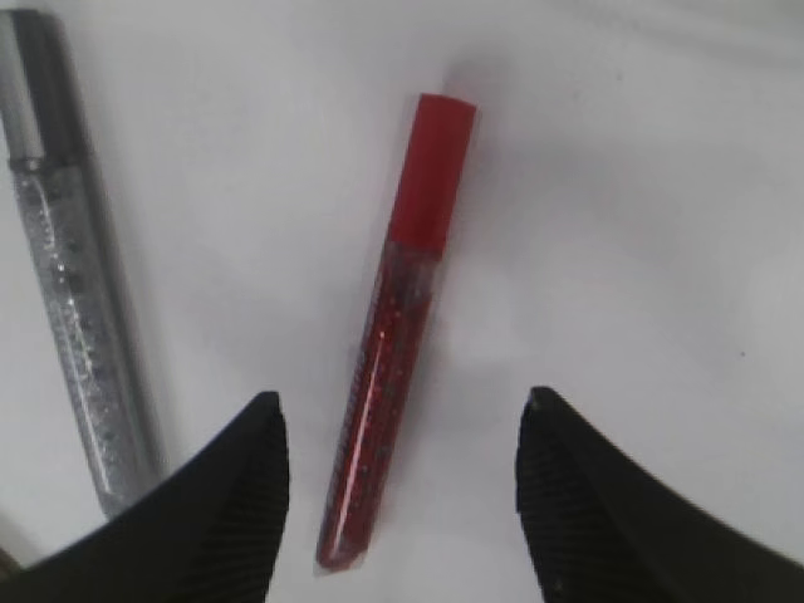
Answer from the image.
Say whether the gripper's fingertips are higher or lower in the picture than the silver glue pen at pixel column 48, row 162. Lower
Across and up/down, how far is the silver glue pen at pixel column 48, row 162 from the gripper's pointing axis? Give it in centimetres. 7.6 left; 4.0 up
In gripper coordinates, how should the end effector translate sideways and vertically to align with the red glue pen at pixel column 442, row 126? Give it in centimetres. 1.0 right; 4.9 up
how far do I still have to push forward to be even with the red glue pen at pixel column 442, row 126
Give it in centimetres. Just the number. 3.1
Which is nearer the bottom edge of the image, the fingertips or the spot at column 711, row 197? The fingertips
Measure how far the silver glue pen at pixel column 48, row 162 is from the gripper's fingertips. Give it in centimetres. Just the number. 9.3
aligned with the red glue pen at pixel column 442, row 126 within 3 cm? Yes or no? No
